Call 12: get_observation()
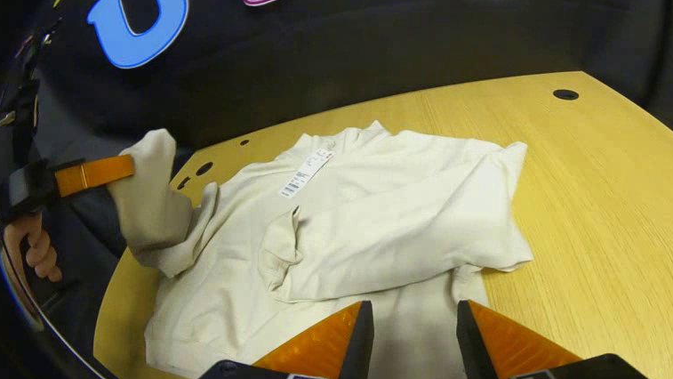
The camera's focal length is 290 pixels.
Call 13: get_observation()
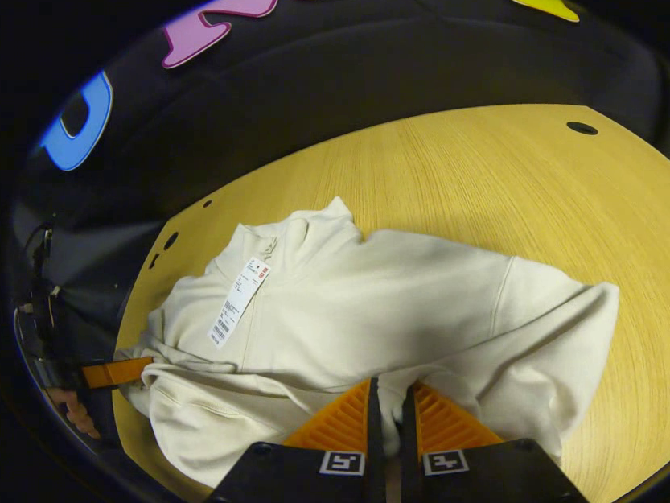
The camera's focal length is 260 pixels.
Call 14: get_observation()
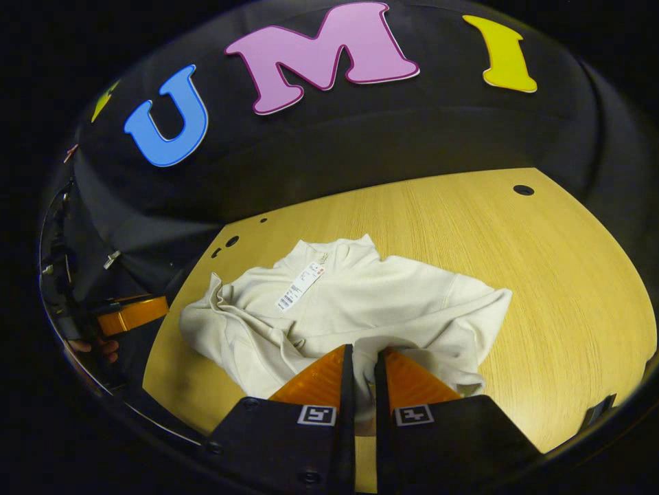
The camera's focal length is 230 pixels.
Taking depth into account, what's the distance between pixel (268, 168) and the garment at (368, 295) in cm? Close to 44.6 cm.
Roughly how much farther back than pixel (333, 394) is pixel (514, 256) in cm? My estimate is 19.1 cm.
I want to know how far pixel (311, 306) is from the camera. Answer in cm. It's roughly 35.8 cm from the lens.
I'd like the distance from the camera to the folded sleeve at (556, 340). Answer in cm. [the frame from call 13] It's about 10.2 cm away.
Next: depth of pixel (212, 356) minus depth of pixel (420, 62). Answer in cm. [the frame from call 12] Something like -29.1 cm.
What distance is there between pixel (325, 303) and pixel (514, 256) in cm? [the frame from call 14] My estimate is 33.5 cm.
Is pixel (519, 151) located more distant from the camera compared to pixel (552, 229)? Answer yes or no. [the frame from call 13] yes
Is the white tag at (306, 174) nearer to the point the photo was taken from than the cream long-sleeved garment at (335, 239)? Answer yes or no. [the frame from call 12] no
